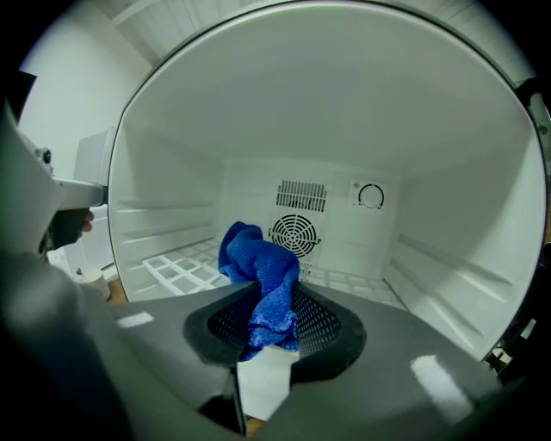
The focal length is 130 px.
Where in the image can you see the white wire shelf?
(182, 271)

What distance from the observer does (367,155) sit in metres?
0.15

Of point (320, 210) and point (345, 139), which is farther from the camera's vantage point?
point (320, 210)

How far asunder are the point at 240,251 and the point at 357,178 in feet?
0.69

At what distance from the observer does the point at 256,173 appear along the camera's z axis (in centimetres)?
24.8

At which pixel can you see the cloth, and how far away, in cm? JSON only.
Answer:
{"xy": [263, 268], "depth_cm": 10.0}

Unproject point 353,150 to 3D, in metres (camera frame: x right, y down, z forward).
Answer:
(0.100, -0.089, 0.147)

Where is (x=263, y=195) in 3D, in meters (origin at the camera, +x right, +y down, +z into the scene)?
(-0.029, -0.044, 0.249)

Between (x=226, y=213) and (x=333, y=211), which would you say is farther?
(x=226, y=213)

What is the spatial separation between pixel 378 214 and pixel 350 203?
5.2cm

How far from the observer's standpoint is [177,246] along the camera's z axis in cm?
19.2

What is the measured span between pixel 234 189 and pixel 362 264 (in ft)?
0.95

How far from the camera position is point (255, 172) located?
9.79 inches

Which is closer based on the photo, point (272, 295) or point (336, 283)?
point (272, 295)

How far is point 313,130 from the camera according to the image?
0.12 metres

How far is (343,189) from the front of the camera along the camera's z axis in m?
0.21

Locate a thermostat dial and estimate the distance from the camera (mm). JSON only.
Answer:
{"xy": [370, 197], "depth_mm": 192}

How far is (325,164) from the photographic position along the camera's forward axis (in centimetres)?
20.7

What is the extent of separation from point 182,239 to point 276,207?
0.18 m

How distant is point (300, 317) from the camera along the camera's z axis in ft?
0.28
